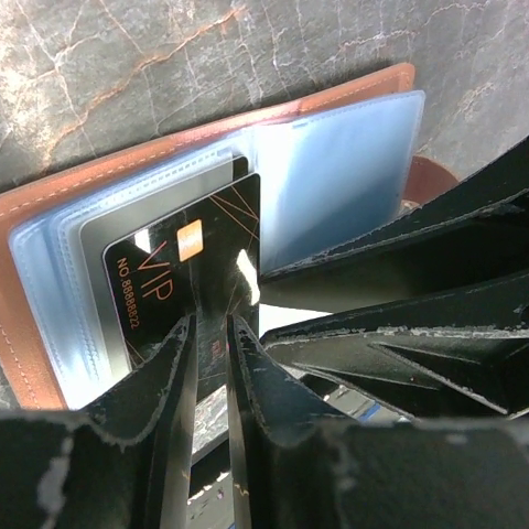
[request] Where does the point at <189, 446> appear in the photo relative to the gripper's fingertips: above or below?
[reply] The point at <189, 446> appears below the gripper's fingertips in the photo.
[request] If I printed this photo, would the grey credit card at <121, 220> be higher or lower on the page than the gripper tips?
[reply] In the photo, the grey credit card at <121, 220> appears higher than the gripper tips.
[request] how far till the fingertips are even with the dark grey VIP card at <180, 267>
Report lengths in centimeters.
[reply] Something like 0.6cm.
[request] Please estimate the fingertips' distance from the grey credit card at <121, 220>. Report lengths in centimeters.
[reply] Around 4.8cm, I'd say.
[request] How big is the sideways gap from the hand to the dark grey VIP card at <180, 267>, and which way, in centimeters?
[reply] For the dark grey VIP card at <180, 267>: 0.8cm to the left.
